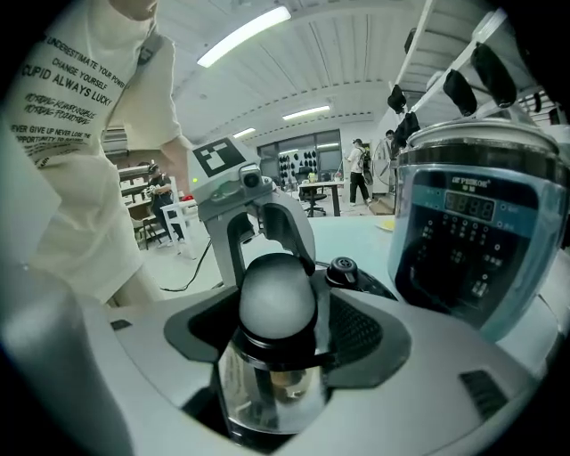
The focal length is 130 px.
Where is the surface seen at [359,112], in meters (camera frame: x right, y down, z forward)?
(2.481, -3.564, 3.228)

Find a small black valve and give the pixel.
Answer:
(342, 266)

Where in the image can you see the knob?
(276, 303)

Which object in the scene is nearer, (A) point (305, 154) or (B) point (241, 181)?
(B) point (241, 181)

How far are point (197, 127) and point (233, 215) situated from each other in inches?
192.75

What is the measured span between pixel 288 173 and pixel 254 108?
2.624 meters

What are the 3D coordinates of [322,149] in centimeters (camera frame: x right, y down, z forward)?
(145.7, -266.0, 433.3)

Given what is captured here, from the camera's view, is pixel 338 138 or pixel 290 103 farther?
pixel 338 138

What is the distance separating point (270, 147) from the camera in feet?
16.334

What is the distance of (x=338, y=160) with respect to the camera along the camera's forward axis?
423.5 centimetres

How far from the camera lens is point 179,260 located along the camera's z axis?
1677 mm

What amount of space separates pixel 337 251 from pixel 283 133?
18.093 ft

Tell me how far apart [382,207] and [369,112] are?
333.0cm

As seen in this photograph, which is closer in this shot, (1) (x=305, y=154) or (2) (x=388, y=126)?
(2) (x=388, y=126)

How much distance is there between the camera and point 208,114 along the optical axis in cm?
266.8

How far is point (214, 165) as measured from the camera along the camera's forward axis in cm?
14.6

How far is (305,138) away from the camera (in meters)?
4.424

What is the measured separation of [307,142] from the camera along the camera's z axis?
444.1 cm

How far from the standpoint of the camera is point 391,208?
238.1 centimetres
